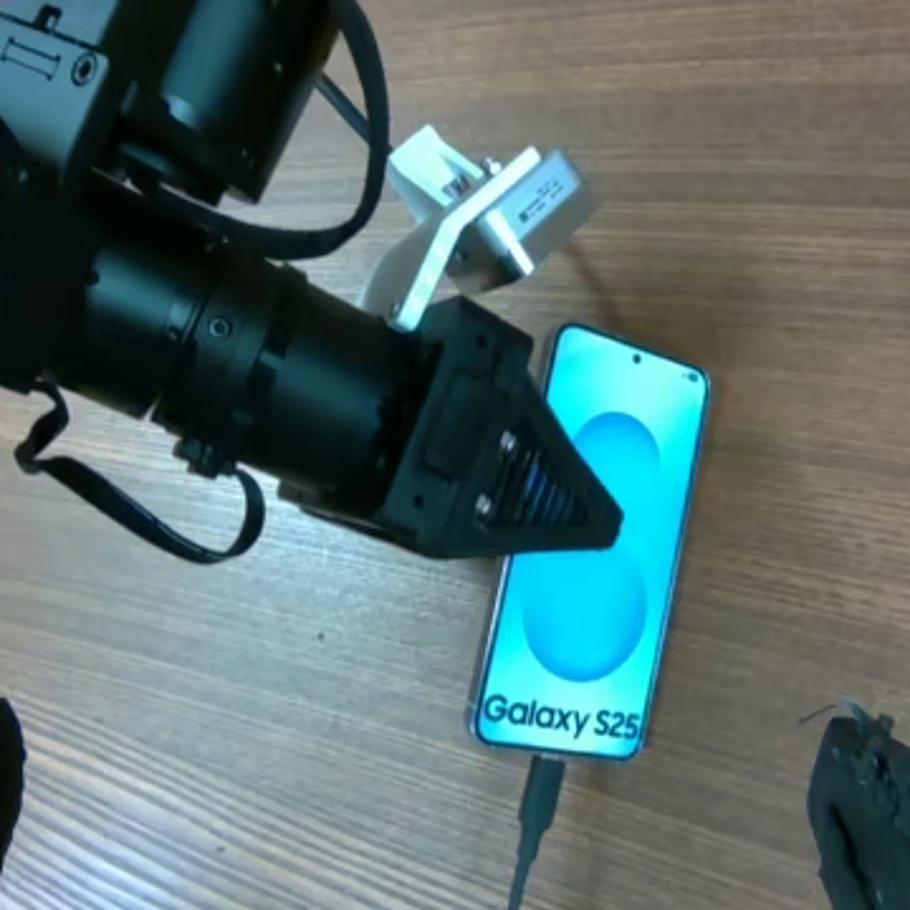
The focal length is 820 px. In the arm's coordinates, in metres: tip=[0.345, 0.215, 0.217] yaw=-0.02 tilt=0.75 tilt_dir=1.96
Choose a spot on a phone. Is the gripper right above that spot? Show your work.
Phone: at (625, 607)
Spot straight below the gripper: (632, 691)
Offset right in the image ≈ -0.001 m
Offset up in the image ≈ 0.028 m
Image right, in the arm's axes = (cos(yaw), sin(yaw)) = (cos(-0.02), sin(-0.02)) = (1.000, -0.020)
Image up, in the arm's axes = (-sin(yaw), cos(yaw)) = (0.020, 1.000)
Move = offset right × image right + offset up × image up = -0.001 × (1.000, -0.020) + 0.028 × (0.020, 1.000) = (0.000, 0.028) m
Goal = tip + move = (0.345, 0.215) + (0.000, 0.028) = (0.345, 0.243) m
Length of the move = √(0.000² + 0.028²) = 0.028 m
Lined up (within 0.02 m)? 0.028 ≥ 0.02, so no
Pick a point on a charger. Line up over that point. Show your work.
Charger: at (542, 807)
Spot straight below the gripper: (632, 691)
Offset right in the image ≈ -0.034 m
Offset up in the image ≈ -0.042 m
Image right, in the arm's axes = (cos(yaw), sin(yaw)) = (cos(-0.02), sin(-0.02)) = (1.000, -0.020)
Image up, in the arm's axes = (-sin(yaw), cos(yaw)) = (0.020, 1.000)
Move = offset right × image right + offset up × image up = -0.034 × (1.000, -0.020) + (-0.042) × (0.020, 1.000) = (-0.035, -0.041) m
Goal = tip + move = (0.345, 0.215) + (-0.035, -0.041) = (0.310, 0.174) m
Length of the move = √((-0.035)² + (-0.041)²) = 0.054 m
Lined up already (within 0.02 m)? 0.054 ≥ 0.02, so no
